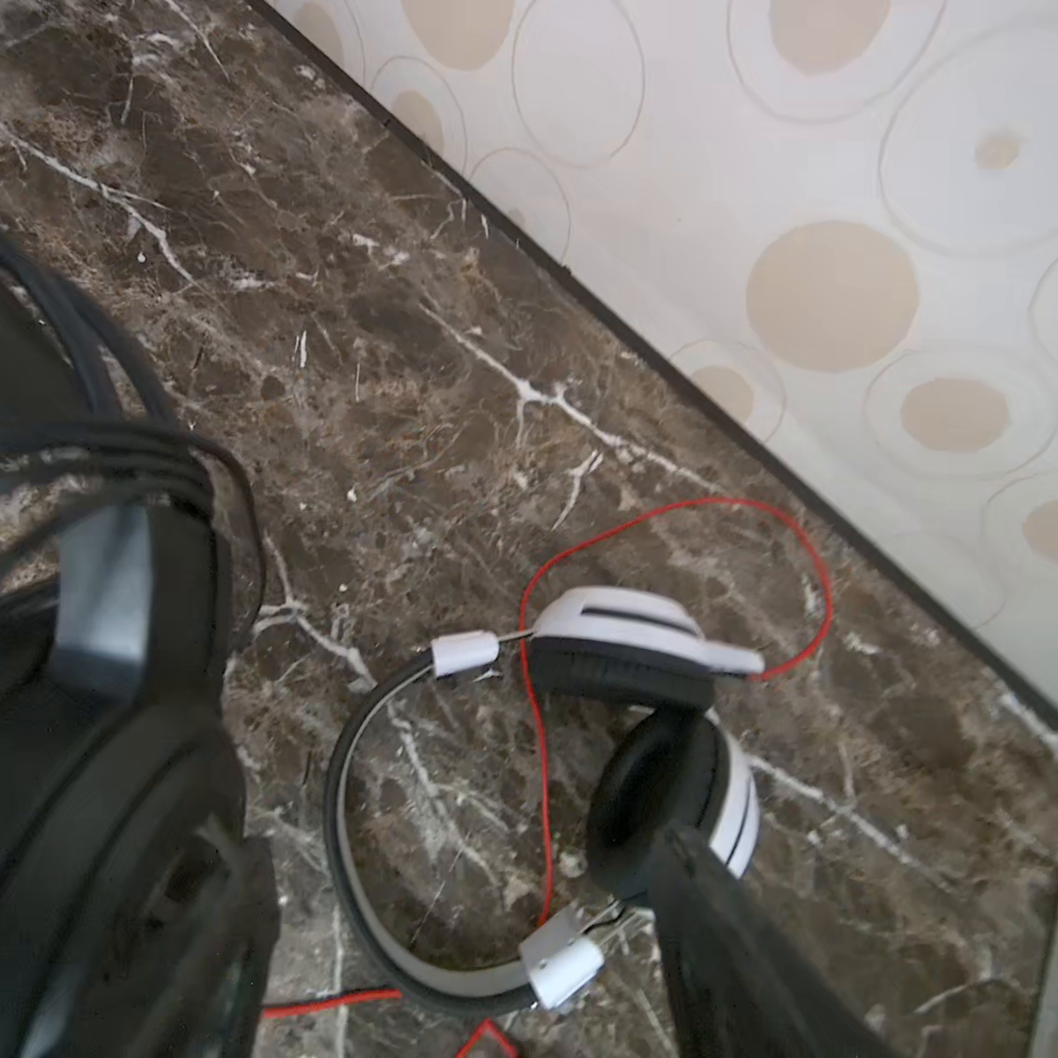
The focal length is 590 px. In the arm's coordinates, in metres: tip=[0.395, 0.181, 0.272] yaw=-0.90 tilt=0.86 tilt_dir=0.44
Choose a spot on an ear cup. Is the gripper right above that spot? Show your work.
Ear cup: at (666, 773)
Where the gripper would land: (345, 794)
Error right in the picture ≈ 0.146 m
Error up in the picture ≈ 0.008 m
Picture right, in the arm's axes = (cos(yaw), sin(yaw)) = (cos(-0.90), sin(-0.90)) = (0.622, -0.783)
Picture up, in the arm's axes = (-sin(yaw), cos(yaw)) = (0.783, 0.622)
Move = error right × picture right + error up × picture up = 0.146 × (0.622, -0.783) + 0.008 × (0.783, 0.622) = (0.097, -0.109) m
New position = tip + move = (0.395, 0.181) + (0.097, -0.109) = (0.492, 0.072) m
Distance to move = √(0.097² + (-0.109)²) = 0.146 m
Lined up (within 0.02 m)? 0.146 ≥ 0.02, so no
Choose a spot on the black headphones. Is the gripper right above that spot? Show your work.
Black headphones: at (619, 644)
Where the gripper would land: (345, 794)
Error right in the picture ≈ 0.121 m
Error up in the picture ≈ 0.064 m
Picture right, in the arm's axes = (cos(yaw), sin(yaw)) = (cos(-0.90), sin(-0.90)) = (0.622, -0.783)
Picture up, in the arm's axes = (-sin(yaw), cos(yaw)) = (0.783, 0.622)
Move = error right × picture right + error up × picture up = 0.121 × (0.622, -0.783) + 0.064 × (0.783, 0.622) = (0.125, -0.055) m
New position = tip + move = (0.395, 0.181) + (0.125, -0.055) = (0.520, 0.126) m
Distance to move = √(0.125² + (-0.055)²) = 0.137 m
Lined up (within 0.02 m)? 0.137 ≥ 0.02, so no
